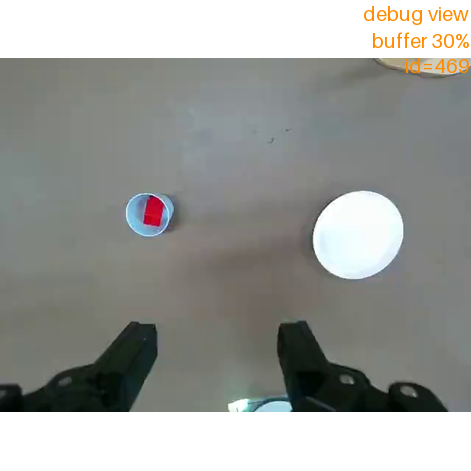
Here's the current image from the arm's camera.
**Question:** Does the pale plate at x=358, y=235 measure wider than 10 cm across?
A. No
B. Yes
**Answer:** B

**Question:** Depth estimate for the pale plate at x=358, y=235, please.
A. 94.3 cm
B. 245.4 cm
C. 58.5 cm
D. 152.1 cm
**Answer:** C

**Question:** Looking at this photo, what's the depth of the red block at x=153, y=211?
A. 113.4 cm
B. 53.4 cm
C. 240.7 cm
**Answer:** B

